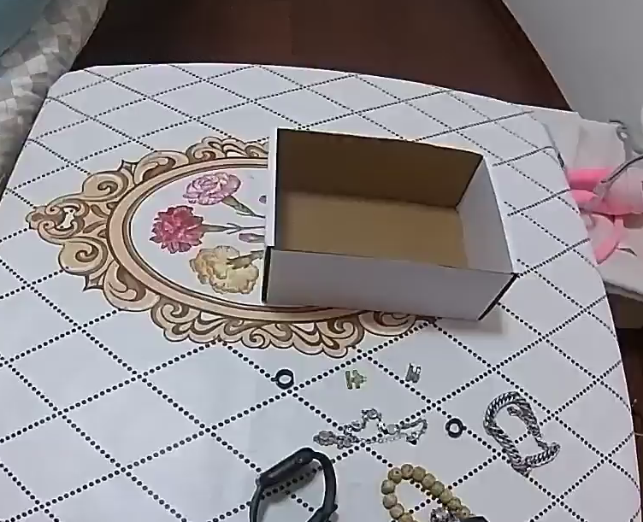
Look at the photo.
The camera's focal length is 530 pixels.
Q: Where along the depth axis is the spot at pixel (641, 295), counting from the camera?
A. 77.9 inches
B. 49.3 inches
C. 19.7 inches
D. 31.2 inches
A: D. 31.2 inches
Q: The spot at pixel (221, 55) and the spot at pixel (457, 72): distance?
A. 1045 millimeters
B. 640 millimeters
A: B. 640 millimeters
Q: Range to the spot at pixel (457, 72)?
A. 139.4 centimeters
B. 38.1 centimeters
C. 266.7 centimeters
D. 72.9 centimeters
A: A. 139.4 centimeters
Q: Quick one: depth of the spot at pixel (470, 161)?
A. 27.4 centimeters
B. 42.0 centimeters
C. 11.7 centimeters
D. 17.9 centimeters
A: B. 42.0 centimeters
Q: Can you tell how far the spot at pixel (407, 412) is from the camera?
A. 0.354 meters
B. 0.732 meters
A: A. 0.354 meters
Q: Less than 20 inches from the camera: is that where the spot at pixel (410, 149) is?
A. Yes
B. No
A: A. Yes
